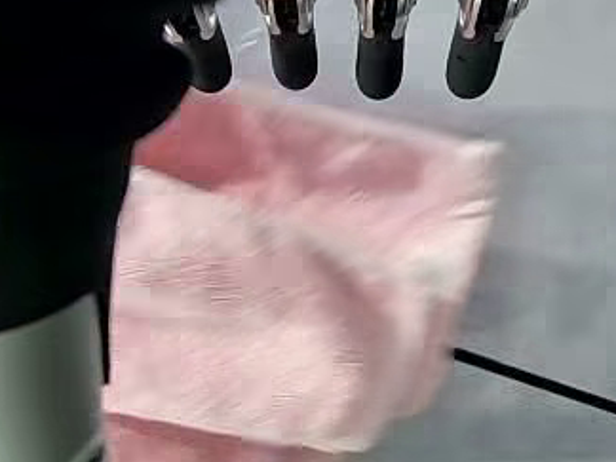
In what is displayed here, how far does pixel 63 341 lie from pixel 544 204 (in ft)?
0.931

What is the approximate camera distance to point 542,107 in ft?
0.927

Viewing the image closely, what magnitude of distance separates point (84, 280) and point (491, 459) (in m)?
0.393

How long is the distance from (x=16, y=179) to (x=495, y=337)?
332 millimetres

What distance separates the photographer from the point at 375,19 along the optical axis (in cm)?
15.6

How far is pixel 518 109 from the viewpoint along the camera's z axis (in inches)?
11.14

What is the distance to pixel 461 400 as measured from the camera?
0.375 meters

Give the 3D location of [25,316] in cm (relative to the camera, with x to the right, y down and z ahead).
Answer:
(-3.0, 0.9, 6.4)

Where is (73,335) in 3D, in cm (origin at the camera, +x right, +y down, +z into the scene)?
(-2.7, 1.2, 7.0)

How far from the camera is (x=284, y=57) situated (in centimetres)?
17.1

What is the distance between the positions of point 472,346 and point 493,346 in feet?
0.041

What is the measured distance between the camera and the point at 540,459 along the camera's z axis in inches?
15.68

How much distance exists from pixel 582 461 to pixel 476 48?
355 mm

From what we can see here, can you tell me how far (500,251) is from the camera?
32.2 cm

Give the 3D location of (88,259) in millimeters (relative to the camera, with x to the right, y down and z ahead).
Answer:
(-24, 3, 67)

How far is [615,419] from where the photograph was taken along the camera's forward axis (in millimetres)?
378

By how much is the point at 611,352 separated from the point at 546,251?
87mm

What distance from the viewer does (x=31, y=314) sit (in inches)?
2.55
